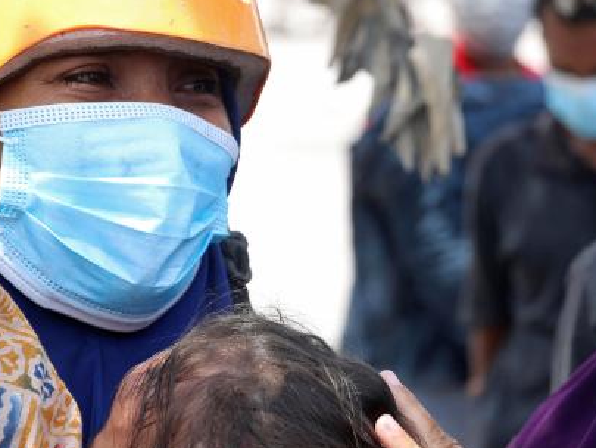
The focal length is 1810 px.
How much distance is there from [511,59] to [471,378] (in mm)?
1563

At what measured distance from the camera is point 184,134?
2.44m

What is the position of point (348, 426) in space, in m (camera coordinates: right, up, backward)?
(0.05, -0.22, -1.97)

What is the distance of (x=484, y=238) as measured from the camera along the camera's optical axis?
538cm

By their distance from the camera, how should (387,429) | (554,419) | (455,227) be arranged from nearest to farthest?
(387,429)
(554,419)
(455,227)

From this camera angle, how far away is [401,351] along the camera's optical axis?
6207 millimetres

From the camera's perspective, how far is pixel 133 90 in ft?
7.97

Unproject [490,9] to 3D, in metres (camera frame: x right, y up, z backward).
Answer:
(0.72, 0.80, -6.76)

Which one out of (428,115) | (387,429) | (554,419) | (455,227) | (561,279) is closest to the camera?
(387,429)

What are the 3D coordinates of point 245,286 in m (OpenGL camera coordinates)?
(-0.08, -0.09, -2.66)

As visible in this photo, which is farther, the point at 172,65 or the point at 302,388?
the point at 172,65

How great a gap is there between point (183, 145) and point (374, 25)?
1.44m

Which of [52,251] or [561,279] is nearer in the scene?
[52,251]

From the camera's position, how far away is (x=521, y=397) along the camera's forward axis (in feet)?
16.7

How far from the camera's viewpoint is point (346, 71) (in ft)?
12.3

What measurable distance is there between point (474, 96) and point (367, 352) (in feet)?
3.63

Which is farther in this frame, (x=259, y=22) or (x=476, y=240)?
(x=476, y=240)

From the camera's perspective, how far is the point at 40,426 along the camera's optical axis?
1990mm

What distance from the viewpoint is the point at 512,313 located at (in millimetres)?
5378

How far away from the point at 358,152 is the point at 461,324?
68 centimetres

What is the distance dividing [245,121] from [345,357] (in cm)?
70

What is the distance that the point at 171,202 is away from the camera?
7.92 feet

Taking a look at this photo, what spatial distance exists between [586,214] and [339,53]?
5.47 feet
